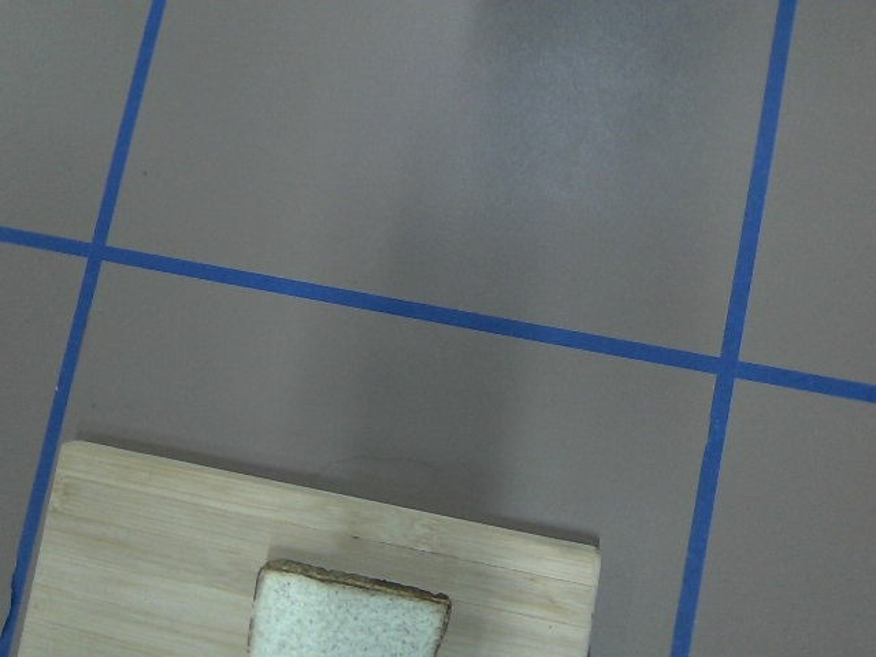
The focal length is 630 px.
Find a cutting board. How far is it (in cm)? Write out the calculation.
Location: (156, 546)
Edges: (40, 549), (594, 549)
Span in pixels = 594 − 40 = 554 px
Real span ≈ 33.2 cm
Depth = focal length × real span / span in pixels = 630 × 33.2 / 554 = 37.8 cm
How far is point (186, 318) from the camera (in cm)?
40.7
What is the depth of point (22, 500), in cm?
40.7
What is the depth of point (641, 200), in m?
0.38
